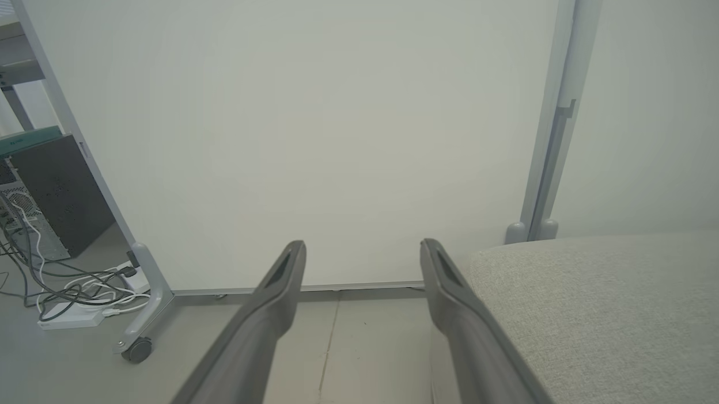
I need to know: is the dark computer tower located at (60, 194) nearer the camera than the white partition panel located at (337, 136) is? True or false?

False

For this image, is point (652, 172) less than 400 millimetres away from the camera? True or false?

False

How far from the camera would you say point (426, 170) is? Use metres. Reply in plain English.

From the viewpoint of this photo, point (426, 170) is 0.62 metres away.

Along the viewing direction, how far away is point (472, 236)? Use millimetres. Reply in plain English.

Seen from the camera, point (472, 236) lies at a depth of 684 millimetres.

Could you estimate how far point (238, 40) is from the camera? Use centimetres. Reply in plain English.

Measured from the camera, point (238, 40) is 53 centimetres away.

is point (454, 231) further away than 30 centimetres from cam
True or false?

True

